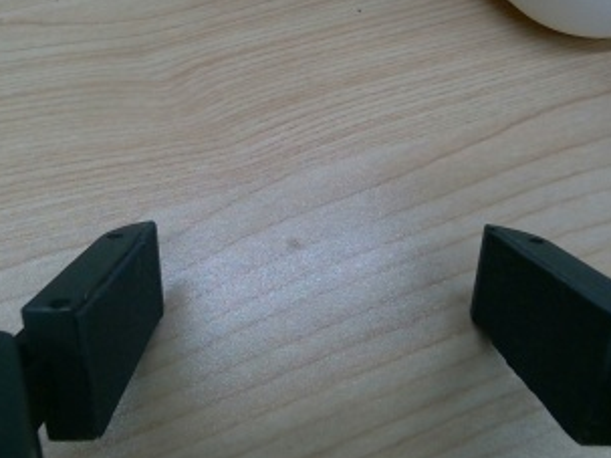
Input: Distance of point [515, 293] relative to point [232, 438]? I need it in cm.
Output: 6.2
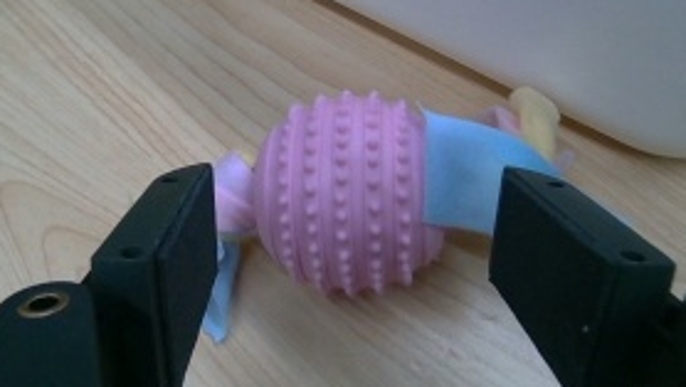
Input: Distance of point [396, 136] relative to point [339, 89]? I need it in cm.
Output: 8.4
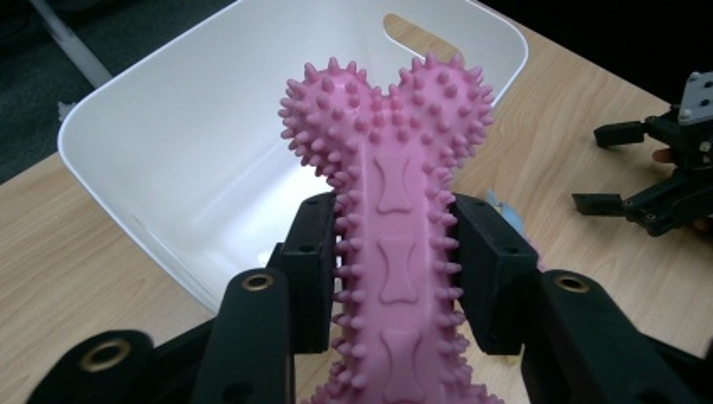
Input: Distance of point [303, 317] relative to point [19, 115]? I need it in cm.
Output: 160.6
